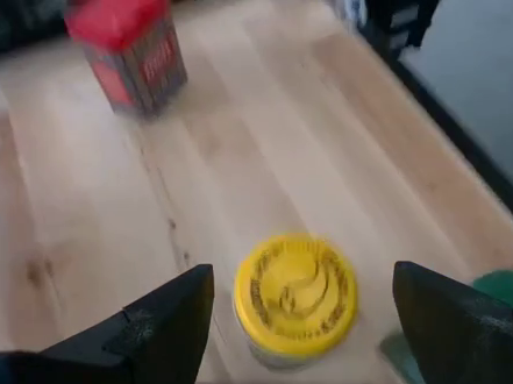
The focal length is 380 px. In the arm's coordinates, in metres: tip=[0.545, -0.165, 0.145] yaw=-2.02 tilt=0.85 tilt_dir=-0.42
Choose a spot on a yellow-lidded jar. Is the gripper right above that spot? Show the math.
Yellow-lidded jar: at (296, 292)
Going straight down, the gripper lands at: (301, 316)
Offset right in the picture ≈ -0.003 m
Offset up in the picture ≈ 0.010 m
Picture right, in the arm's axes = (cos(yaw), sin(yaw)) = (cos(-2.02), sin(-2.02)) = (-0.434, -0.901)
Picture up, in the arm's axes = (-sin(yaw), cos(yaw)) = (0.901, -0.434)
Move = offset right × picture right + offset up × picture up = -0.003 × (-0.434, -0.901) + 0.010 × (0.901, -0.434) = (0.010, -0.002) m
Target = tip + move = (0.545, -0.165) + (0.010, -0.002) = (0.555, -0.167) m
Distance to move = √(0.010² + (-0.002)²) = 0.010 m
Lined up (within 0.02 m)? 0.010 < 0.02, so yes
